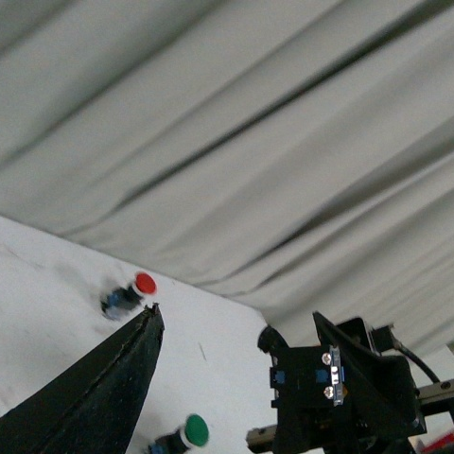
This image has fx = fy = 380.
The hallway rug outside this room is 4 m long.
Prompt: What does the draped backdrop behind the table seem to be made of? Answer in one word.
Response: Fabric

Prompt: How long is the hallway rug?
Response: The hallway rug is 4 m long.

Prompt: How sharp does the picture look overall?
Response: Somewhat soft and grainy

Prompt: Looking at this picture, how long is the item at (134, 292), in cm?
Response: 8.2 cm

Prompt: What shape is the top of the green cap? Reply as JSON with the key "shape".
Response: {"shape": "round"}

